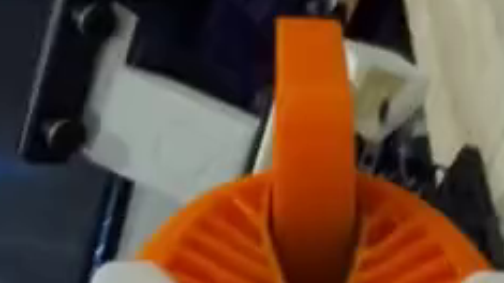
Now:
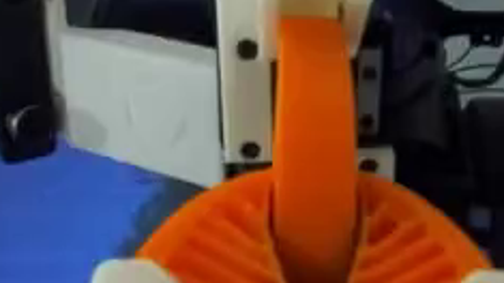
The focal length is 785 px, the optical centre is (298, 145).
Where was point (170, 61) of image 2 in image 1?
[211, 113]
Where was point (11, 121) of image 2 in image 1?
[49, 128]
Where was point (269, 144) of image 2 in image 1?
hidden
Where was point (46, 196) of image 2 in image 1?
out of view
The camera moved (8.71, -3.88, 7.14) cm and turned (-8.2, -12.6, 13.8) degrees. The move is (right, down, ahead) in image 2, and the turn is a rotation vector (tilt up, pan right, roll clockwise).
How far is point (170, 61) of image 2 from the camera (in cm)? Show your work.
Match in image 1: (211, 113)
Lens distortion: small
Corrected for the turn = (211, 113) rotated by (8.2, 12.6, -13.8) degrees = (364, 1)
Disparity in x = 364 - 170 = 194 px
Pixels from centre = 364 - 298 = 66 px
Depth = (focal length * move right - pixels from centre * move ahead) / disparity = (785 * 8.71 - 66 * 7.14) / 194 = (6837.35 - 471.24) / 194 = 6366.11 / 194 = 32.8 cm
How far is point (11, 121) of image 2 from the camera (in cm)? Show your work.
Match in image 1: (49, 128)
Lens distortion: small
Corrected for the turn = (49, 128) rotated by (8.2, 12.6, -13.8) degrees = (216, 56)
Disparity in x = 216 - 11 = 205 px
Pixels from centre = 216 - 298 = -82 px
Depth = (focal length * move right - pixels from centre * move ahead) / disparity = (785 * 8.71 - (-82) * 7.14) / 205 = (6837.35 - (-585.48)) / 205 = 7422.83 / 205 = 36.2 cm
